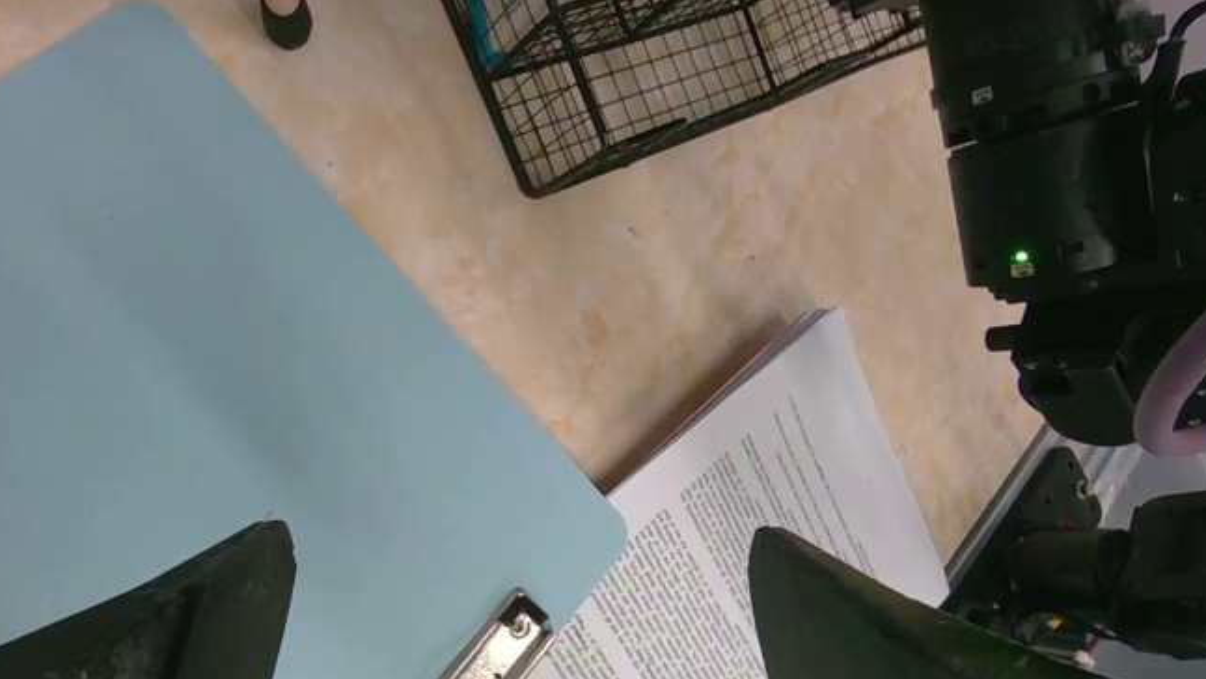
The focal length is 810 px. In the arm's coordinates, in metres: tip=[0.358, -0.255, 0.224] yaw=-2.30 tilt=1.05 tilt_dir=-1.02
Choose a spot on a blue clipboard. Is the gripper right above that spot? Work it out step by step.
Blue clipboard: pixel (84, 351)
Going straight down, the gripper lands at: (292, 539)
Error right in the picture ≈ -0.080 m
Error up in the picture ≈ 0.069 m
Picture right, in the arm's axes = (cos(yaw), sin(yaw)) = (cos(-2.30), sin(-2.30)) = (-0.666, -0.746)
Picture up, in the arm's axes = (-sin(yaw), cos(yaw)) = (0.746, -0.666)
Move = error right × picture right + error up × picture up = -0.080 × (-0.666, -0.746) + 0.069 × (0.746, -0.666) = (0.105, 0.014) m
Goal = tip + move = (0.358, -0.255) + (0.105, 0.014) = (0.463, -0.241) m
Distance to move = √(0.105² + 0.014²) = 0.106 m
Lined up (within 0.02 m)? 0.106 ≥ 0.02, so no
